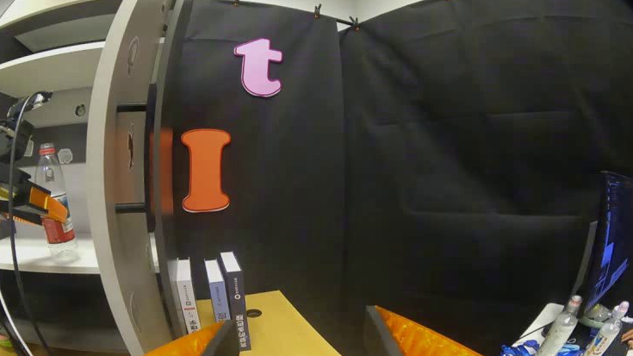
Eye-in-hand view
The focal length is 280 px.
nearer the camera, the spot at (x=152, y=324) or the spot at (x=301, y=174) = The spot at (x=152, y=324)
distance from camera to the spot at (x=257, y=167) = 970 mm
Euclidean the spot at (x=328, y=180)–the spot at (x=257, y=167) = 295 mm
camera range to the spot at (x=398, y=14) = 963 mm
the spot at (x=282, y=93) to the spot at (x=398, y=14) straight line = 674 mm
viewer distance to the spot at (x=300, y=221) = 1048 mm
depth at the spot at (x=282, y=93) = 1009 mm
